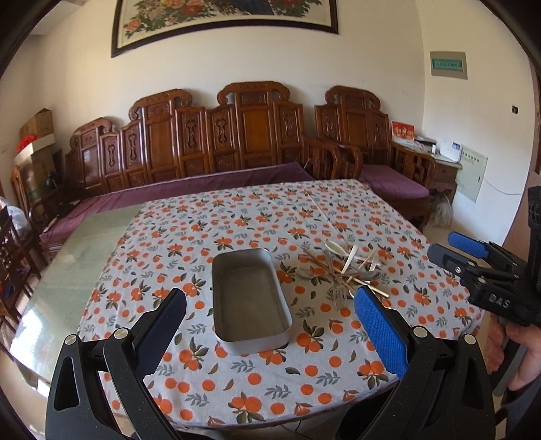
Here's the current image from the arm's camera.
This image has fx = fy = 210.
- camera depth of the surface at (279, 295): 15.5 in
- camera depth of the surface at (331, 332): 12.8 in
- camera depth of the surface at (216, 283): 16.2 in
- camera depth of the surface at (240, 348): 11.0 in
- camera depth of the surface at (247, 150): 54.5 in
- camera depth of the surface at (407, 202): 42.6 in
